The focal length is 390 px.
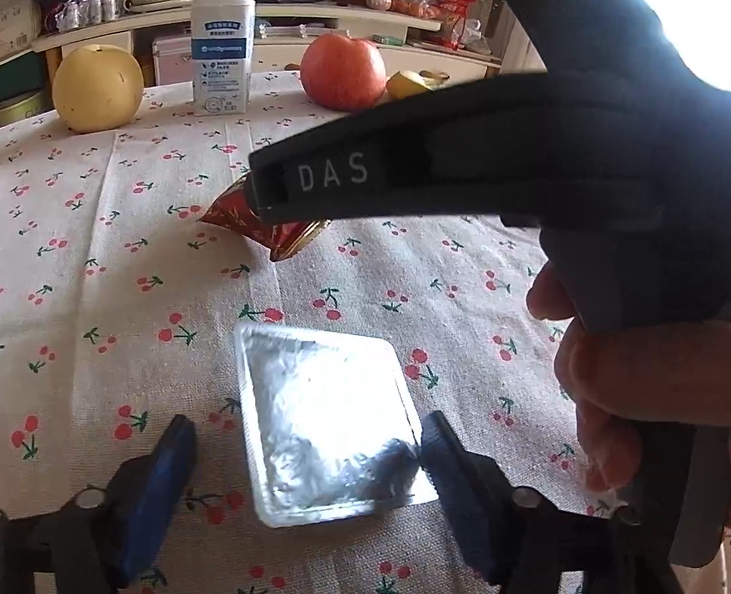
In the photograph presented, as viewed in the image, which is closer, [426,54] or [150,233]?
[150,233]

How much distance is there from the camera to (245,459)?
0.112 m

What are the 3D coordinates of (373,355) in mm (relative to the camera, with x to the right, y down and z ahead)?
(3, 21, 139)

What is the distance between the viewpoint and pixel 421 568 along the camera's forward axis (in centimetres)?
9.9

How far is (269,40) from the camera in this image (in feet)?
3.531

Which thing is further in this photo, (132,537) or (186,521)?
(186,521)

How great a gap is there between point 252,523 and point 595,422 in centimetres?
10.2

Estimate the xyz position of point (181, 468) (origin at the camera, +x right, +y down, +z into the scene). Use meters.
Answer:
(-0.050, 0.048, 0.093)

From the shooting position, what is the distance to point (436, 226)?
21.8cm

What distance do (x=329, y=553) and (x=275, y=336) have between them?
71mm

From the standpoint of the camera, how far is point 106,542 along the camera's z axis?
2.11 inches

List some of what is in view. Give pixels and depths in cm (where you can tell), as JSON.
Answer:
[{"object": "packet", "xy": [250, 220]}, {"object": "flat silver foil tray", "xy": [314, 388], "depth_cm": 11.9}]

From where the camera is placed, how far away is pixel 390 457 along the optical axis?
0.377 feet

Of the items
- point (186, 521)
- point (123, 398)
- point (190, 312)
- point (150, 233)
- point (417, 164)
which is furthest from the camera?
point (150, 233)

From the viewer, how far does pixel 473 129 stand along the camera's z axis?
0.049 meters

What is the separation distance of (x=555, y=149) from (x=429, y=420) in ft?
0.300

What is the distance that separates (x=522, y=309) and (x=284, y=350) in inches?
4.91

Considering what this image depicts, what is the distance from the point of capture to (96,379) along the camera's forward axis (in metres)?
0.116
